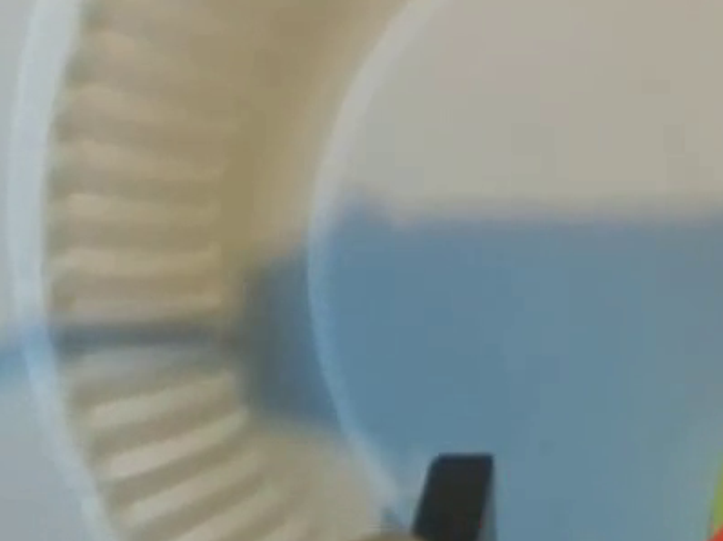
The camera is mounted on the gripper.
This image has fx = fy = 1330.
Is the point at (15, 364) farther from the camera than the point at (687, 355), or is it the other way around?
point at (15, 364)
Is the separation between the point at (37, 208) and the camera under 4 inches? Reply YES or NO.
NO
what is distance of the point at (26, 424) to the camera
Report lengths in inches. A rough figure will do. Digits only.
10
